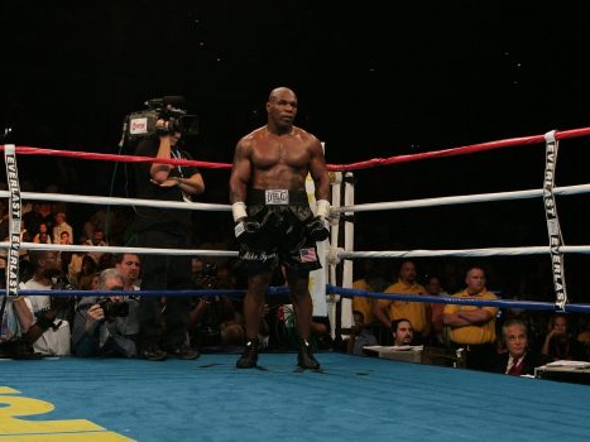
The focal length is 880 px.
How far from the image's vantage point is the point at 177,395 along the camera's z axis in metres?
2.49

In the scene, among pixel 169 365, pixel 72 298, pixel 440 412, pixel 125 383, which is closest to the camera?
pixel 440 412

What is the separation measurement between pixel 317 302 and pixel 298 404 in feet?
5.54

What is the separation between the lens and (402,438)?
189 centimetres

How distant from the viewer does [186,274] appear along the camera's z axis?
3.86 metres

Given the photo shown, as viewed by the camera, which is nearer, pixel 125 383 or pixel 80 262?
pixel 125 383

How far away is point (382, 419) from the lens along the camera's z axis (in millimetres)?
2154

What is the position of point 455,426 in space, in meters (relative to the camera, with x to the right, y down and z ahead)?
(0.38, 0.48, 2.08)

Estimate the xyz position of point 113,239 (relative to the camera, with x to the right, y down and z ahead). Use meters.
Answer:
(-1.80, 0.18, 8.64)

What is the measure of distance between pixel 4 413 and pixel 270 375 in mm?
1236

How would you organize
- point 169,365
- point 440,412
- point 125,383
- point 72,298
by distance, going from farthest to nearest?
point 72,298 > point 169,365 > point 125,383 > point 440,412

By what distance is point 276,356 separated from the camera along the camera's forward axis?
4015 mm

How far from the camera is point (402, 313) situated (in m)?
6.03

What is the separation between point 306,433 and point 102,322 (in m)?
2.01

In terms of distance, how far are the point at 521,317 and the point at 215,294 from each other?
3.24 m

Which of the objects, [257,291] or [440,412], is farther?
[257,291]

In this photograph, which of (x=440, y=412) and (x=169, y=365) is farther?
(x=169, y=365)

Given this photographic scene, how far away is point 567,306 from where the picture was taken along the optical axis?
9.30 feet

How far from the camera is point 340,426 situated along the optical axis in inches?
80.3

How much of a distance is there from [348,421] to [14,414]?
2.60 feet

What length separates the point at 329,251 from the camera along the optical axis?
4.13m

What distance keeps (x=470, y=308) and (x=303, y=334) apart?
1750 millimetres

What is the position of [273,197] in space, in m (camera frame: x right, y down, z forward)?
(-0.08, -0.09, 3.42)
